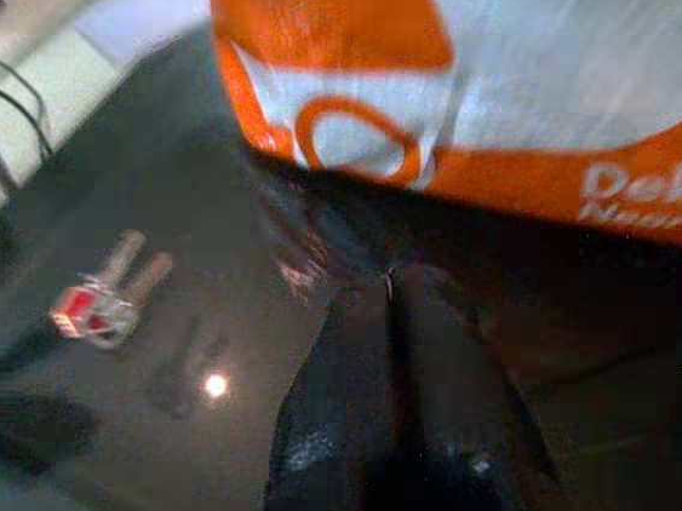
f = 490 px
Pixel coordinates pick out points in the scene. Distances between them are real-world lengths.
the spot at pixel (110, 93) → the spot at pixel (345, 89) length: 0.134 metres
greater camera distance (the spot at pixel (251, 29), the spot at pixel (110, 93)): the spot at pixel (110, 93)
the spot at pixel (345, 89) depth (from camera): 0.159 metres
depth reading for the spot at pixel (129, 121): 0.223 metres
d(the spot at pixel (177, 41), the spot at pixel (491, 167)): 0.173 metres
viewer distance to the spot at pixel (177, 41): 0.243 metres
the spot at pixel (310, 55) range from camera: 0.155 metres
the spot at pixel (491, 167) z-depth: 0.164 metres
